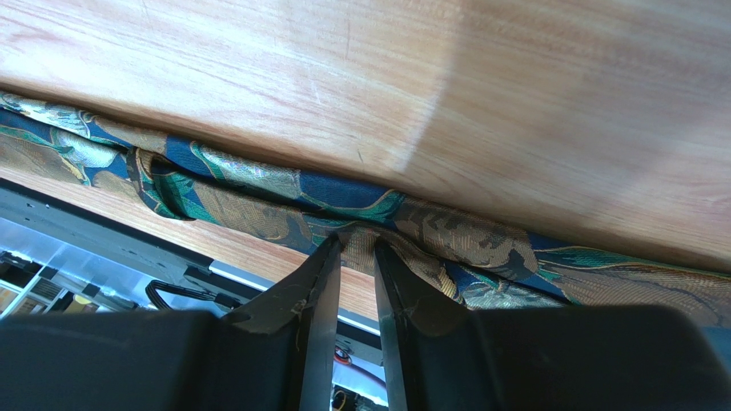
Q1. Verify: the spot at (457, 60) has smaller depth from the camera than the spot at (332, 282).
Options: No | Yes
A1. Yes

Q2. Verify: the spot at (355, 354) has smaller depth from the camera than the spot at (381, 146).
Options: No | Yes
A2. No

Q3. Verify: the spot at (158, 136) has smaller depth from the camera than the spot at (301, 45).
Options: No | Yes
A3. No

Q4. How far back from the lens is the spot at (20, 117)?
Options: 75 millimetres | 164 millimetres | 34 millimetres | 16 millimetres
A4. 164 millimetres

Q5. The spot at (20, 117) to the spot at (457, 60), how far?
Options: 331 millimetres | 195 millimetres
A5. 195 millimetres

Q6. Please give distance of the spot at (381, 146) from the spot at (332, 282).
Options: 96 millimetres | 46 millimetres | 22 millimetres
A6. 46 millimetres

